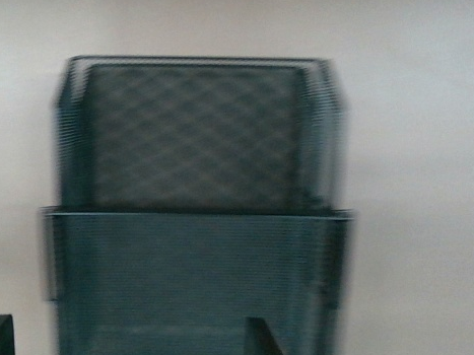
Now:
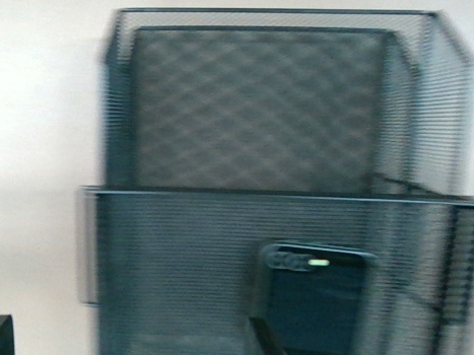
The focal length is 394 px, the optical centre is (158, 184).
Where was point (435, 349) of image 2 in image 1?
[323, 328]
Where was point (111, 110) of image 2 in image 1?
[65, 143]
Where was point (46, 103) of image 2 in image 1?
[12, 130]
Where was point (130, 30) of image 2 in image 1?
[84, 68]
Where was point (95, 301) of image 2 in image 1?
[56, 298]
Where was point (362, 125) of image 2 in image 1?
[280, 147]
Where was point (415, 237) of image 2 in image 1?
[313, 241]
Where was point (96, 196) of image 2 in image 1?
[54, 217]
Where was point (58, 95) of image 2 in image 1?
[23, 123]
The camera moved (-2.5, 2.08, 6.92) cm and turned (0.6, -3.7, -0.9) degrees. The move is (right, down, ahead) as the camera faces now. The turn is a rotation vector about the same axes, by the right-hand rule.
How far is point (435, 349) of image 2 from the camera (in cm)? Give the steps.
In image 1: (323, 328)
Lens distortion: small
Without the rotation = (323, 328) rotated by (-0.6, 3.7, 0.9) degrees = (352, 340)
Shift in x = 352 - 435 = -83 px
Pixels from centre = 352 - 158 = 194 px
Depth = (focal length × move right - pixels from centre × move ahead) / shift = (394 × (-2.5) - 194 × 6.92) / (-83) = (-985 - 1342.48) / (-83) = -2327.48 / (-83) = 28.0 cm
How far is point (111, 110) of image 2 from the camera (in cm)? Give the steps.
In image 1: (65, 143)
Lens distortion: small
Without the rotation = (65, 143) rotated by (-0.6, 3.7, 0.9) degrees = (92, 146)
Shift in y = 146 - 110 = 36 px
Pixels from centre = 146 - 184 = -38 px
Depth = (focal length × move down - pixels from centre × move ahead) / shift = (394 × 2.08 - (-38) × 6.92) / 36 = (819.52 - (-262.96)) / 36 = 1082.48 / 36 = 30.1 cm
